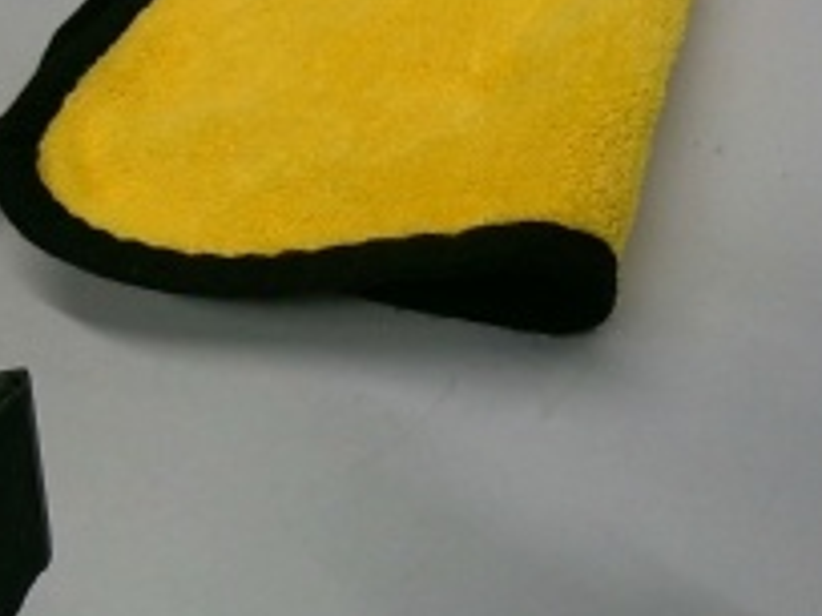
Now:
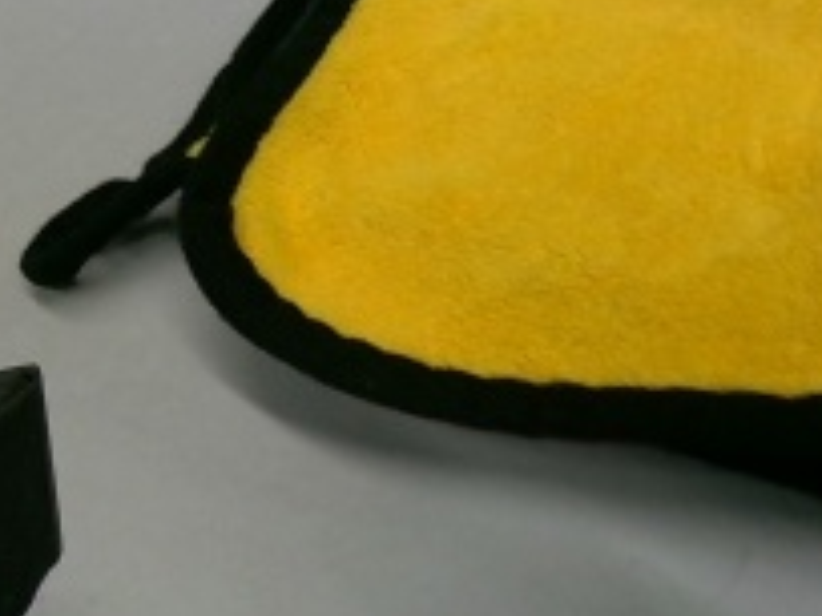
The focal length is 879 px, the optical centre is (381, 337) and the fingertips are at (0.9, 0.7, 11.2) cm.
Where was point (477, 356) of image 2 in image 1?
[227, 242]
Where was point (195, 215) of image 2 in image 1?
[1, 157]
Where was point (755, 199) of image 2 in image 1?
[467, 97]
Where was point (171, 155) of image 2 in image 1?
out of view
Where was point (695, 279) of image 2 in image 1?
[399, 159]
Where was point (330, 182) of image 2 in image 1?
[124, 125]
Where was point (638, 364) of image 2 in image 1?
[347, 228]
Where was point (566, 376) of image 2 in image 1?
[292, 246]
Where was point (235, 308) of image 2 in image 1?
[33, 226]
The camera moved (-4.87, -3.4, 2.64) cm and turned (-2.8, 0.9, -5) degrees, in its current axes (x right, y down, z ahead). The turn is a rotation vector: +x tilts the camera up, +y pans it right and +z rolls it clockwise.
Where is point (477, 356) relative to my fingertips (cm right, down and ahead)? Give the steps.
In image 1: (227, 242)
Lens distortion: small
Without the rotation = (227, 242) rotated by (2.8, -0.9, 5) degrees = (222, 184)
Parallax in x = 222 - 477 = -255 px
Pixels from centre = 222 - 381 = -159 px
Depth = (focal length * move right - pixels from centre * move ahead) / parallax = (879 * (-4.87) - (-159) * 2.64) / (-255) = (-4280.73 - (-419.76)) / (-255) = -3860.97 / (-255) = 15.1 cm
Right of the camera = (x - centre x) * depth / focal length = (477 - 381) * 15.1 / 879 = 1.6 cm
Down from the camera = (y - centre y) * depth / focal length = (356 - 337) * 15.1 / 879 = 0.3 cm
Offset = (right, down, depth) - fingertips = (1.6, 0.3, 15.1) - (0.9, 0.7, 11.2) = (0.7, -0.4, 3.9) cm
Is that point where the fingertips would close? no
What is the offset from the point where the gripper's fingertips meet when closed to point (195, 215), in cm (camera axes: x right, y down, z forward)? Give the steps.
In image 1: (1, 157)
Lens distortion: small
Without the rotation = (1, 157) rotated by (2.8, -0.9, 5) degrees = (-1, 77)
Parallax in x = -1 - 195 = -196 px
Pixels from centre = -1 - 381 = -382 px
Depth = (focal length * move right - pixels from centre * move ahead) / parallax = (879 * (-4.87) - (-382) * 2.64) / (-196) = (-4280.73 - (-1008.48)) / (-196) = -3272.25 / (-196) = 16.7 cm
Right of the camera = (x - centre x) * depth / focal length = (195 - 381) * 16.7 / 879 = -3.5 cm
Down from the camera = (y - centre y) * depth / focal length = (215 - 337) * 16.7 / 879 = -2.3 cm
Offset = (right, down, depth) - fingertips = (-3.5, -2.3, 16.7) - (0.9, 0.7, 11.2) = (-4.4, -3.0, 5.5) cm
Is that point where the fingertips would close? no
